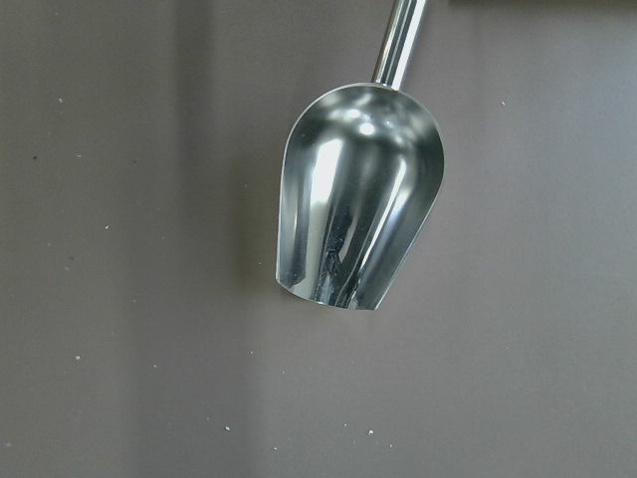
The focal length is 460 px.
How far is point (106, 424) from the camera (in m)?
0.335
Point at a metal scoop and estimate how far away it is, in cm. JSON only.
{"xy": [353, 199], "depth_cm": 29.8}
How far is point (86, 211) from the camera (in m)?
0.323
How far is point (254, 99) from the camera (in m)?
0.317
